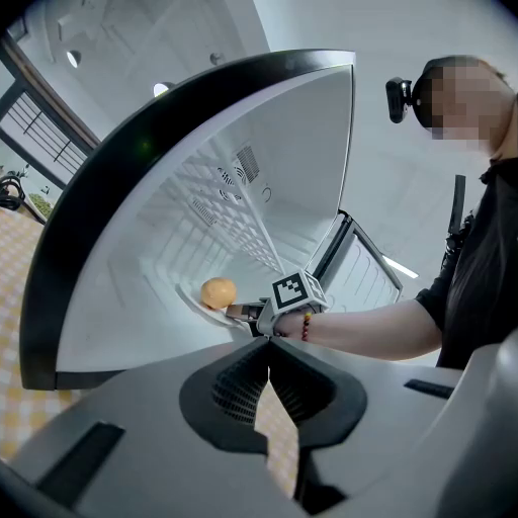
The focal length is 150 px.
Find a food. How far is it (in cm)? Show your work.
Position in the image: (218, 291)
Opposite edges: (200, 293), (236, 293)
Size in pixels = 236 − 200 = 36 px
Real size ≈ 7.2 cm
Depth = focal length × real size / size in pixels = 150 × 7.2 / 36 = 30.0 cm
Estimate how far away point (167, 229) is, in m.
0.26
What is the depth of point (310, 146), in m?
0.27
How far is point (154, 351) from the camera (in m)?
0.11
